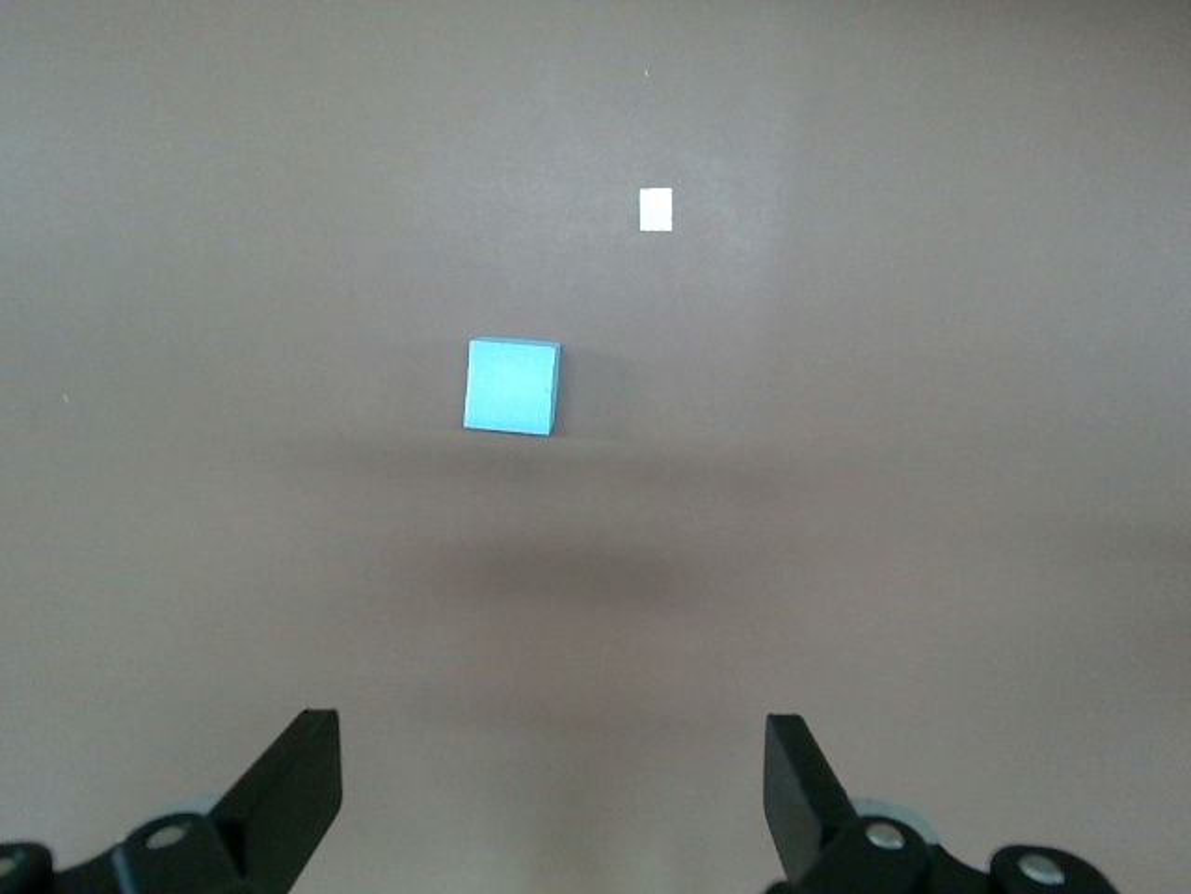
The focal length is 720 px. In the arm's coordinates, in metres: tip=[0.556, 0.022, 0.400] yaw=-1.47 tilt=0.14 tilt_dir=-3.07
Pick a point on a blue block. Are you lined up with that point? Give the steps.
Blue block: at (512, 384)
Going straight down, the gripper lands at: (590, 415)
Offset right in the picture ≈ -0.053 m
Offset up in the picture ≈ 0.032 m
Picture right, in the arm's axes = (cos(yaw), sin(yaw)) = (cos(-1.47), sin(-1.47)) = (0.101, -0.995)
Picture up, in the arm's axes = (-sin(yaw), cos(yaw)) = (0.995, 0.101)
Move = offset right × picture right + offset up × picture up = -0.053 × (0.101, -0.995) + 0.032 × (0.995, 0.101) = (0.026, 0.056) m
Goal = tip + move = (0.556, 0.022) + (0.026, 0.056) = (0.582, 0.078) m
Length of the move = √(0.026² + 0.056²) = 0.062 m
Lined up (within 0.02 m)? 0.062 ≥ 0.02, so no
